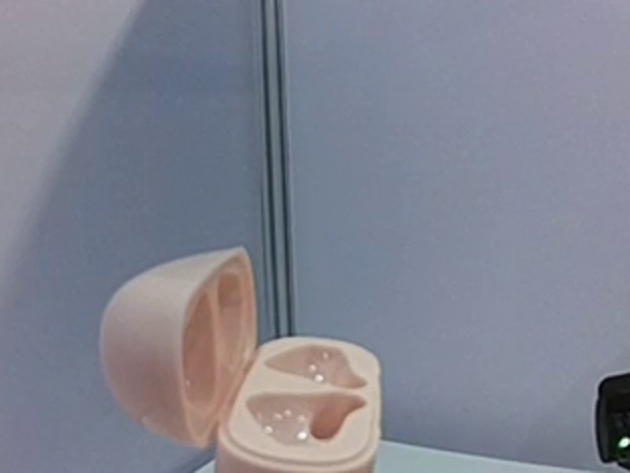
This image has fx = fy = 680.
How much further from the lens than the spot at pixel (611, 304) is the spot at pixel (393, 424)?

17.3 centimeters

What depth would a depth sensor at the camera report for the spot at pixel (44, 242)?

62.5 centimeters

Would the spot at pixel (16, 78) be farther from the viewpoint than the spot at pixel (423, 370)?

no

